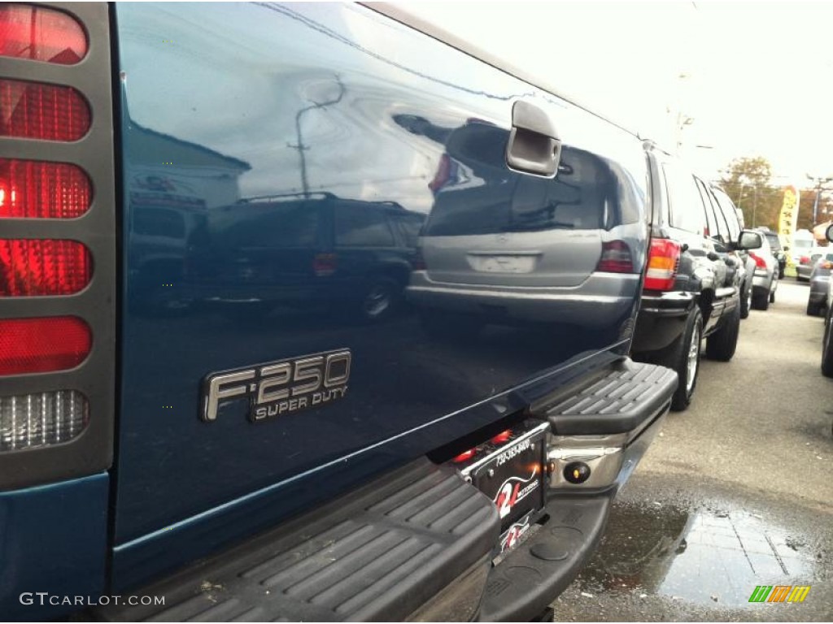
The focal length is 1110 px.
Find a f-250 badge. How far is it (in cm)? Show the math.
Location: (280, 385)
Edge pixels: (200, 402), (348, 374)
Apparent size = √((348 - 200)² + (402 - 374)²) = 151 px
Physical size ≈ 15.7 cm
Distance from the camera = focal length × physical size / apparent size = 1110 × 15.7 / 151 = 115.4 cm
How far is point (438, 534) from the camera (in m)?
1.25
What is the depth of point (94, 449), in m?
1.04
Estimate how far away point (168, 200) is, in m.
1.05
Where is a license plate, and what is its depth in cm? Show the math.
Location: (513, 479)
Edge pixels: (503, 551), (521, 426)
Apparent size = √((521 - 503)² + (551 - 426)²) = 126 px
Physical size ≈ 17.2 cm
Distance from the camera = focal length × physical size / apparent size = 1110 × 17.2 / 126 = 151.5 cm
